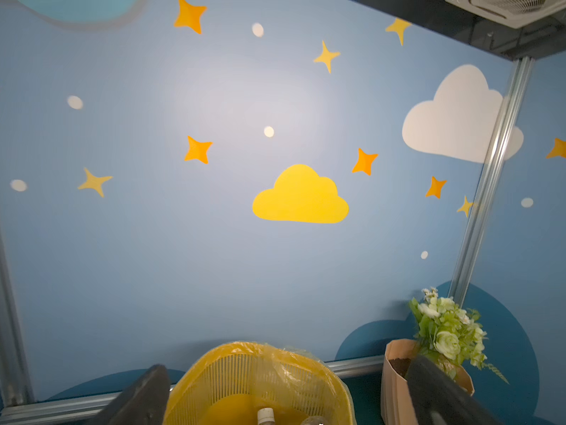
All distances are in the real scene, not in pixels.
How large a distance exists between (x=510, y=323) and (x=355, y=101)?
70.8cm

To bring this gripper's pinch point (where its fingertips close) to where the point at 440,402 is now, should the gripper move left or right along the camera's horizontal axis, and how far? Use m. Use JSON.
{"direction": "right", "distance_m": 0.048}

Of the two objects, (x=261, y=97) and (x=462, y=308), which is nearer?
(x=261, y=97)

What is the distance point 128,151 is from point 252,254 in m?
0.31

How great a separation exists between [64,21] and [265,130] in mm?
345

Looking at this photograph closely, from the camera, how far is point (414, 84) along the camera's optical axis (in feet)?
1.93

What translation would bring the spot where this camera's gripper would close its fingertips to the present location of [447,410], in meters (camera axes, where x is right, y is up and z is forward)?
(0.048, 0.005, -0.026)

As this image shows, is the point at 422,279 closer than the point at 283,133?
No

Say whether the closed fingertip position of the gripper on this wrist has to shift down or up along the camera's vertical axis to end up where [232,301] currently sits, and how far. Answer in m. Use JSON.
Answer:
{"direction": "down", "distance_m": 0.148}

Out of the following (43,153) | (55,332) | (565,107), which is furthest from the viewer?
(565,107)

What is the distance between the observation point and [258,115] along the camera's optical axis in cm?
50.2

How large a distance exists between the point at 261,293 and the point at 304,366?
0.24m

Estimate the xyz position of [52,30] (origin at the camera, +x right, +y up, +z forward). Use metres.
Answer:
(-0.356, 0.262, 0.392)

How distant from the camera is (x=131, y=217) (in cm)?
47.5

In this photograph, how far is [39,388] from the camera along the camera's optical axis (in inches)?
18.97

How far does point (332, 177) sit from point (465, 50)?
1.455ft

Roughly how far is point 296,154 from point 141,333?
1.687 ft

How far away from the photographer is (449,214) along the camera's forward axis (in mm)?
708

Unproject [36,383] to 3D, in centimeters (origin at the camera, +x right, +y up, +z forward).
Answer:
(-52.6, -33.9, 48.0)

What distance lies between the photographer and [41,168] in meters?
0.42

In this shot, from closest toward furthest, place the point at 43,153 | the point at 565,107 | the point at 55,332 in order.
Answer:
the point at 43,153, the point at 55,332, the point at 565,107

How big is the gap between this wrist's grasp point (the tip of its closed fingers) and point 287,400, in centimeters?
38.1

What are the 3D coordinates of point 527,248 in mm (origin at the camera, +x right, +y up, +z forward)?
(652, -90, 624)

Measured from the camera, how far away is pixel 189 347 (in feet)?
1.85

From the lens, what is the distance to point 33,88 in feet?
1.30

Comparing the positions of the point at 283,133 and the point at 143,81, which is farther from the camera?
the point at 283,133

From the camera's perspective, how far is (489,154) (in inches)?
27.39
